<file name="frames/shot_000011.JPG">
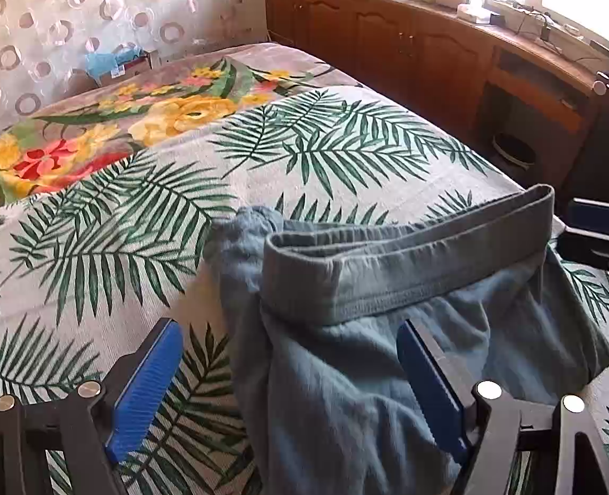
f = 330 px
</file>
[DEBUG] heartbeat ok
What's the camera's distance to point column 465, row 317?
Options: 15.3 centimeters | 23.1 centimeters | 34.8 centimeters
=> 15.3 centimeters
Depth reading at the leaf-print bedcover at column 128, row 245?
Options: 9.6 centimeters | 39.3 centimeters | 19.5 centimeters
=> 19.5 centimeters
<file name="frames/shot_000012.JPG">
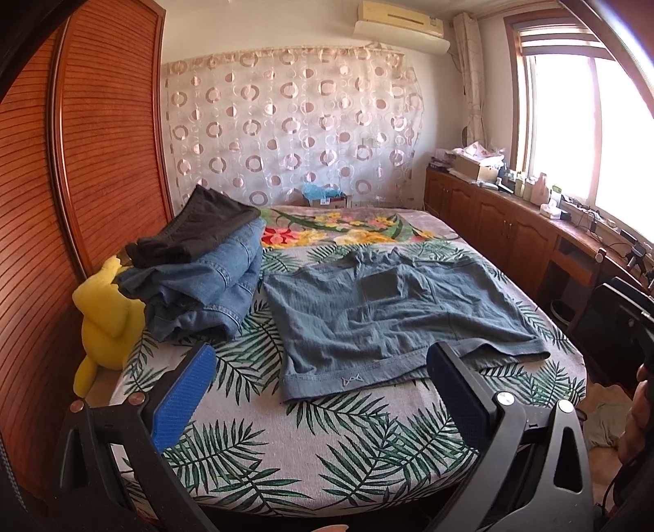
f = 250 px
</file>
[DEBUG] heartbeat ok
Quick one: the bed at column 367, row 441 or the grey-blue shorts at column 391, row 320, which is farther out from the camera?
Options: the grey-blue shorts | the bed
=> the grey-blue shorts
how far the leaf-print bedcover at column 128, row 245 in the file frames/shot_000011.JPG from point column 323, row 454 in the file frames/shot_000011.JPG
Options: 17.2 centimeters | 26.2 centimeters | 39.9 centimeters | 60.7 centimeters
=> 17.2 centimeters
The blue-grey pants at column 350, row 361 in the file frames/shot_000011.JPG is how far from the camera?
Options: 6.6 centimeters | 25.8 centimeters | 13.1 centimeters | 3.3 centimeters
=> 13.1 centimeters
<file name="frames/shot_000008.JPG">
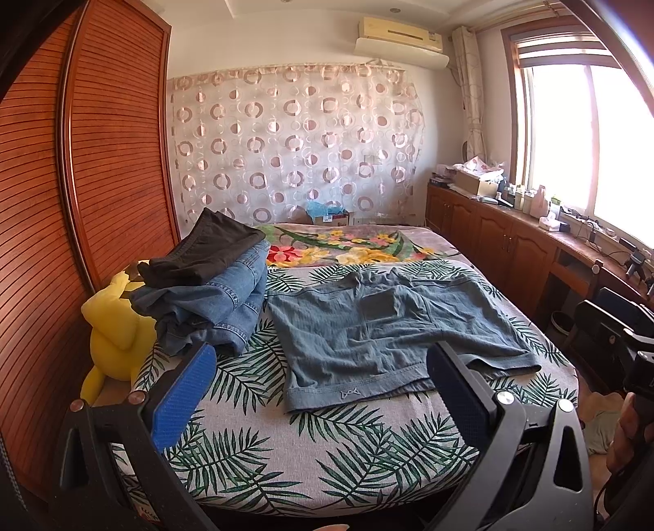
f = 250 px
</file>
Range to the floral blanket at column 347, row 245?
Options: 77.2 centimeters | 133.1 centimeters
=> 133.1 centimeters
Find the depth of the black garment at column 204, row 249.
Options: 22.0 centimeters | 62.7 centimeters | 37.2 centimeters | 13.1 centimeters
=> 37.2 centimeters
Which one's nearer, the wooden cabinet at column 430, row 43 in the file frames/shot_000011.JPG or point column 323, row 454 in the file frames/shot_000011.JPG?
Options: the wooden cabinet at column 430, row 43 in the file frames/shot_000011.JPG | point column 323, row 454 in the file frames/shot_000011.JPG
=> point column 323, row 454 in the file frames/shot_000011.JPG
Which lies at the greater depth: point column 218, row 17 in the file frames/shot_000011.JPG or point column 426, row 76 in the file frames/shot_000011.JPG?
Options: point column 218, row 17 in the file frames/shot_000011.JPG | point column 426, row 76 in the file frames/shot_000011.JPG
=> point column 218, row 17 in the file frames/shot_000011.JPG
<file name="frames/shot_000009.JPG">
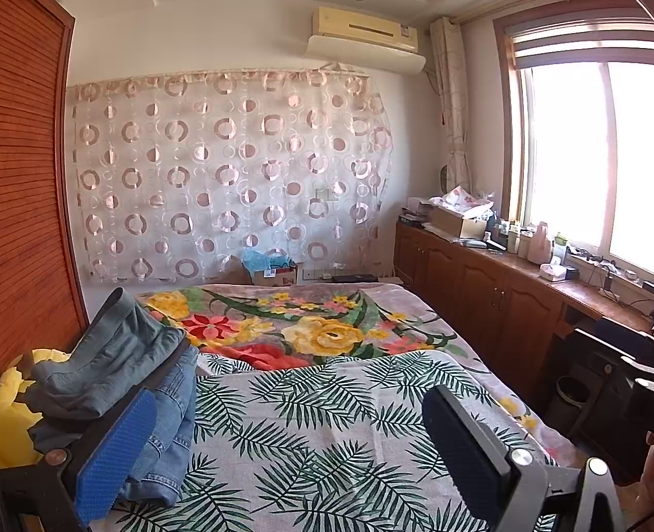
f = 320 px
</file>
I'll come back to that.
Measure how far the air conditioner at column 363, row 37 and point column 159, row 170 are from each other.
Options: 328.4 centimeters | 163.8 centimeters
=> 163.8 centimeters
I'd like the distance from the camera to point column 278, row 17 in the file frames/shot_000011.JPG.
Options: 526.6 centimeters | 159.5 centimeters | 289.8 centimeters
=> 159.5 centimeters
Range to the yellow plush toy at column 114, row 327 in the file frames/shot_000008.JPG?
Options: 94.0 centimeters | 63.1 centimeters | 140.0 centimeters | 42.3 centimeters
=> 42.3 centimeters
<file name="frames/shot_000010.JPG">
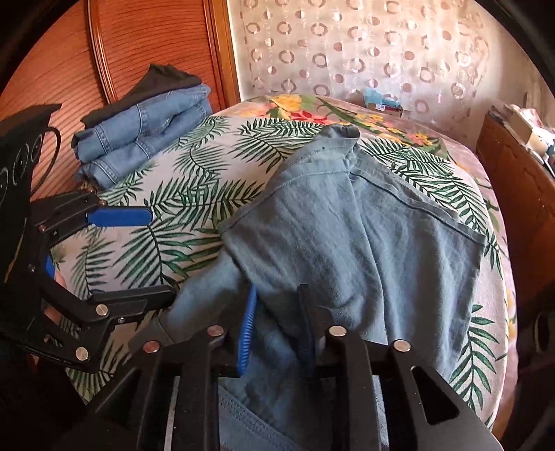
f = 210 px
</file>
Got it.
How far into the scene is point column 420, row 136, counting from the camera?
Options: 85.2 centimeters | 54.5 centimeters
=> 85.2 centimeters
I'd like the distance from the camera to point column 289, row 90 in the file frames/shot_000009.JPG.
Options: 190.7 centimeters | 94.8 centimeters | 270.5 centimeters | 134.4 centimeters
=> 190.7 centimeters
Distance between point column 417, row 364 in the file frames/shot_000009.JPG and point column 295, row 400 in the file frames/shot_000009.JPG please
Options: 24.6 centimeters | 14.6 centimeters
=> 24.6 centimeters
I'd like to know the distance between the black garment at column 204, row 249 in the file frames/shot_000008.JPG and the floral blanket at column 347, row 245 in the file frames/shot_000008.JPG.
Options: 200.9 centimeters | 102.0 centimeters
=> 102.0 centimeters
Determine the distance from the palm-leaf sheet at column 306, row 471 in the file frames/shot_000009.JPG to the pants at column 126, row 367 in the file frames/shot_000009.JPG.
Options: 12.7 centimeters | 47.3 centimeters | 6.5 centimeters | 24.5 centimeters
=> 24.5 centimeters
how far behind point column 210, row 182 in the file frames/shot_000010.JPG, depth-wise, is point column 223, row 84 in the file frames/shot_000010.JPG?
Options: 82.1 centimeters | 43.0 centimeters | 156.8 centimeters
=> 82.1 centimeters
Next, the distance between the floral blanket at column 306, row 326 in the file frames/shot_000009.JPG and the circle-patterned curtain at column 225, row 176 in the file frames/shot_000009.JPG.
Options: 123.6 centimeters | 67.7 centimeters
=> 123.6 centimeters
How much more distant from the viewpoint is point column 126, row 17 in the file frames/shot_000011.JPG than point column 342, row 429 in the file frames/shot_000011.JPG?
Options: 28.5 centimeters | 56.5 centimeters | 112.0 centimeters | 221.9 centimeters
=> 112.0 centimeters
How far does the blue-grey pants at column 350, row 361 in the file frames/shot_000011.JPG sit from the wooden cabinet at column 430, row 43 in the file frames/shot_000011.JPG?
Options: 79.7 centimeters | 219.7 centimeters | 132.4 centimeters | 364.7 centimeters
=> 132.4 centimeters
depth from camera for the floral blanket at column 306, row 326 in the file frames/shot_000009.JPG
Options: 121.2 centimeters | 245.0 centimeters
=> 121.2 centimeters
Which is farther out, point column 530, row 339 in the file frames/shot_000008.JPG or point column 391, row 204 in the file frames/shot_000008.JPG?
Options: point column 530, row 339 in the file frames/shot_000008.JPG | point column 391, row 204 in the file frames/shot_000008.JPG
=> point column 391, row 204 in the file frames/shot_000008.JPG
